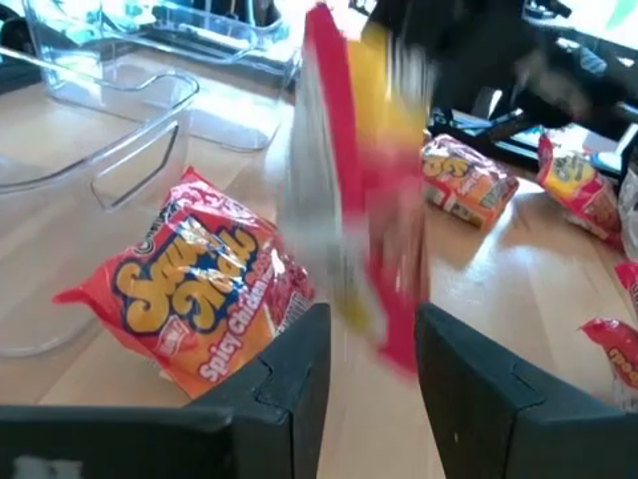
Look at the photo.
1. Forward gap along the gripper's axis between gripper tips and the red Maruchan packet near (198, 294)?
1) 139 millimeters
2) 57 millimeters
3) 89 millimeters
3)
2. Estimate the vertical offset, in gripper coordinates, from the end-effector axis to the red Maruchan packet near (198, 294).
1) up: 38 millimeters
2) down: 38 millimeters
2)
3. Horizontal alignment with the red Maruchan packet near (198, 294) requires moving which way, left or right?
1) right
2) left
2)
